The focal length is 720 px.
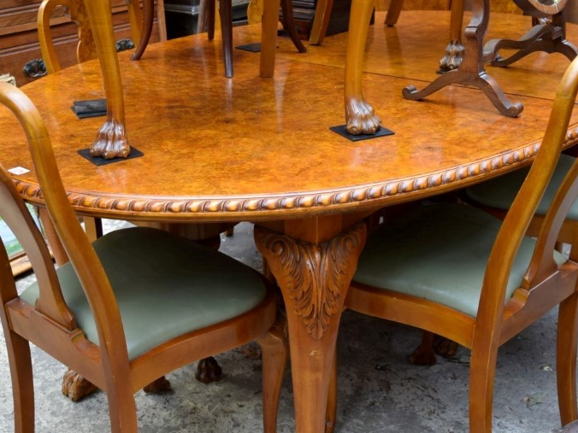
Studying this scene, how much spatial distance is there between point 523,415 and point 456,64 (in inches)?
39.9

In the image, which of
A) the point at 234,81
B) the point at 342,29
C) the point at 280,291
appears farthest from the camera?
the point at 342,29

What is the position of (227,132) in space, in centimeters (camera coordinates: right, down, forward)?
(-14, -19, 164)

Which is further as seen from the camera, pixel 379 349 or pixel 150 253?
pixel 379 349

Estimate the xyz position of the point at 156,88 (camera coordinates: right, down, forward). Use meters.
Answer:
(-0.37, -0.36, 2.00)

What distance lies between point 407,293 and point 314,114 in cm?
49

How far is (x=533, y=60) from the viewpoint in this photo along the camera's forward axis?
228 centimetres

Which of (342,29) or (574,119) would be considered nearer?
(574,119)

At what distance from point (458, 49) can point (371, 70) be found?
25 centimetres

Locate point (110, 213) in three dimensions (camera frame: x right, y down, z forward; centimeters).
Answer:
(-33, -1, 130)

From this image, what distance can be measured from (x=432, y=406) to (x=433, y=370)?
0.64 ft

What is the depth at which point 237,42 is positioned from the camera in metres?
2.59

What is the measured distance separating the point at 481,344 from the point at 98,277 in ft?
2.66

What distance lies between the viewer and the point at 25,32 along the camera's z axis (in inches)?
118

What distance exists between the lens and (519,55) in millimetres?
2117

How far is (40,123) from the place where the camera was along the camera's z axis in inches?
43.4

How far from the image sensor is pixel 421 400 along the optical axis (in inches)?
84.5

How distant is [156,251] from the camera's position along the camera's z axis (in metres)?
1.73

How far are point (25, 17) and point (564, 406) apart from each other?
2.50 metres

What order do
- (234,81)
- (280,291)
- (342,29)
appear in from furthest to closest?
1. (342,29)
2. (234,81)
3. (280,291)

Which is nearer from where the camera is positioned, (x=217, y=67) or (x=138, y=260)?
(x=138, y=260)

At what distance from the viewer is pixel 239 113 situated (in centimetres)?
178

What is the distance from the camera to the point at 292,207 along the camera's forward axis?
1.30 m
